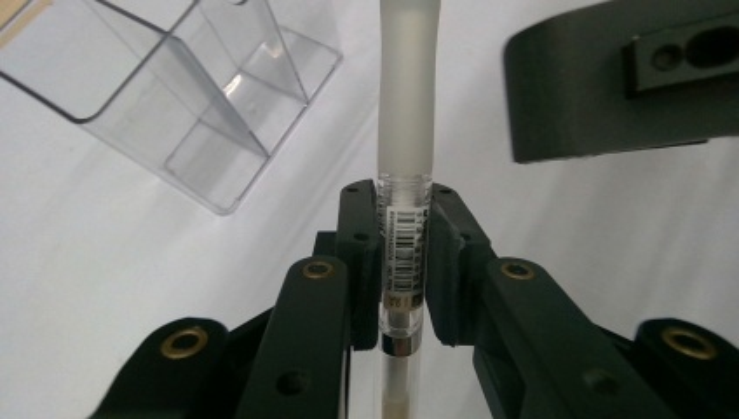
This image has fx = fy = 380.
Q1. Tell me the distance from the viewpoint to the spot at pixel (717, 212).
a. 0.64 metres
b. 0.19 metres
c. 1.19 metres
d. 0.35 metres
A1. b

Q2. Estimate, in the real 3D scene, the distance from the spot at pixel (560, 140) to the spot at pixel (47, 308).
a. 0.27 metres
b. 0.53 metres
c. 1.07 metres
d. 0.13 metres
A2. a

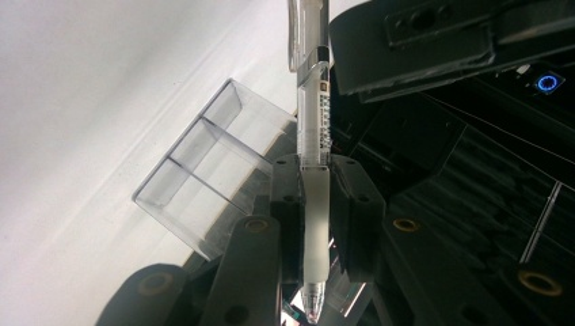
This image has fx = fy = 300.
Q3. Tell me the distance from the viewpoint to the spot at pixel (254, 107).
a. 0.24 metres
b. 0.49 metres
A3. a

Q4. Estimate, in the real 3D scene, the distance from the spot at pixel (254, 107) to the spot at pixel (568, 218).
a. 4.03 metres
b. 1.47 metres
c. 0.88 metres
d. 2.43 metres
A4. d

